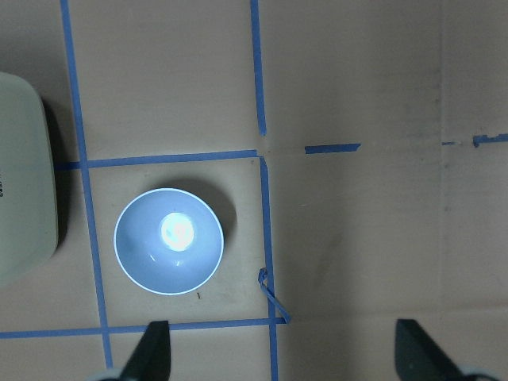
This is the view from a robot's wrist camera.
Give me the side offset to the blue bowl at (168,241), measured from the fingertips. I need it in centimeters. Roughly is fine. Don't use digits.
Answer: Left thirteen centimetres
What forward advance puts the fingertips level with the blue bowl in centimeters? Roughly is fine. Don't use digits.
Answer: Thirty-four centimetres
